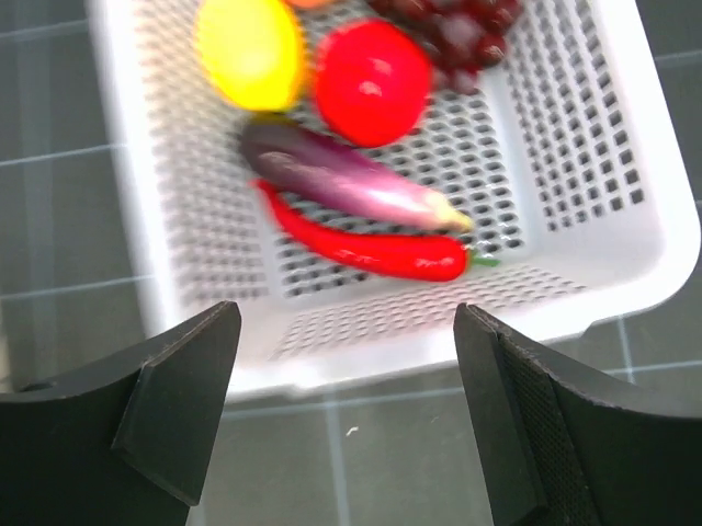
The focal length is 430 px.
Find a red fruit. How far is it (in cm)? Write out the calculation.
Location: (374, 73)
Opposite edges: (316, 76), (429, 90)
Size in the image = sqrt((429 - 316)^2 + (90 - 76)^2) = 114 px
Real size ≈ 6.9 cm
Distance from the camera = focal length * real size / size in the image = 430 * 6.9 / 114 = 26.0 cm
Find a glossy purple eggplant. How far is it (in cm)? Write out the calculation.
Location: (305, 163)
Opposite edges: (242, 134), (445, 228)
Size in the image = sqrt((445 - 242)^2 + (228 - 134)^2) = 224 px
Real size ≈ 14.8 cm
Distance from the camera = focal length * real size / size in the image = 430 * 14.8 / 224 = 28.4 cm
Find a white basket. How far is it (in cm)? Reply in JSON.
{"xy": [562, 159], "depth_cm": 26.5}
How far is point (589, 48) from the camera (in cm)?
23.4
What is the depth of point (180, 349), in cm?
9.7
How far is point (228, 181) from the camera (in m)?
0.286
